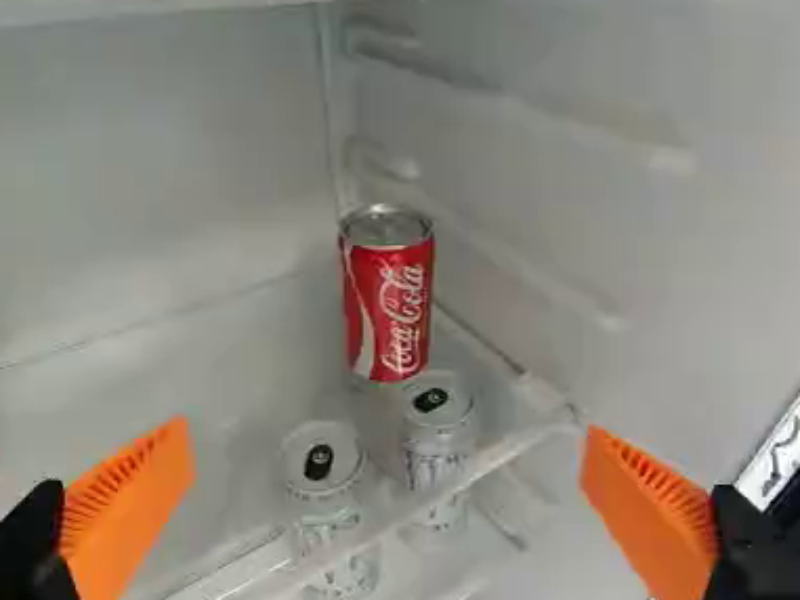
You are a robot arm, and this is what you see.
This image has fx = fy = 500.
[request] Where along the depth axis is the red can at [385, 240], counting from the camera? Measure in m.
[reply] Approx. 0.277 m
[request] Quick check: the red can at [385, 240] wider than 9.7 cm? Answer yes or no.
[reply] No
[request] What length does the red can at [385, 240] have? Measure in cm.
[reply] Approx. 11.1 cm
